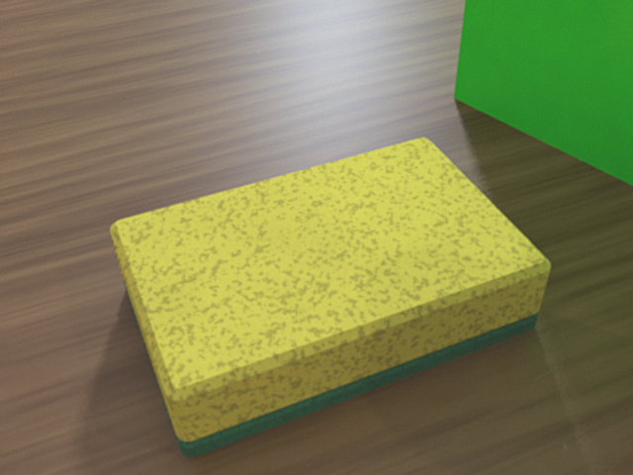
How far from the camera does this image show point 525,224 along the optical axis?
0.25 metres

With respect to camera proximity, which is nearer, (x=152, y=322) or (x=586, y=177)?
(x=152, y=322)

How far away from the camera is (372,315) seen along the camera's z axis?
18.4cm

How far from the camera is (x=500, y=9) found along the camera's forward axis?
0.895 ft

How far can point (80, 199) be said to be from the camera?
265mm

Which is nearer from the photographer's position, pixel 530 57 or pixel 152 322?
pixel 152 322

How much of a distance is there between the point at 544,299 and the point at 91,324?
0.449 feet

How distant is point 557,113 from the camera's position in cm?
27.5

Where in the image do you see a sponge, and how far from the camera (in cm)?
[320, 288], 19.2 cm

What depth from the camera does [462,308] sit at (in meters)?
0.19

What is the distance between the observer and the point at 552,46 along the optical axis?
0.26 metres

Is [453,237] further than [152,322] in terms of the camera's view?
Yes

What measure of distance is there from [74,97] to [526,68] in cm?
18.8

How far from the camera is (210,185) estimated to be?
26.9 cm

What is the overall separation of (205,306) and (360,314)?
0.130ft

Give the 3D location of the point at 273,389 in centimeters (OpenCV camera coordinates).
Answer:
(-1.1, 3.7, 18.0)

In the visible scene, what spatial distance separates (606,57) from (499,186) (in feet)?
0.18

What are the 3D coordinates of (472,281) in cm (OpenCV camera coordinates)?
(4.1, 1.2, 19.2)
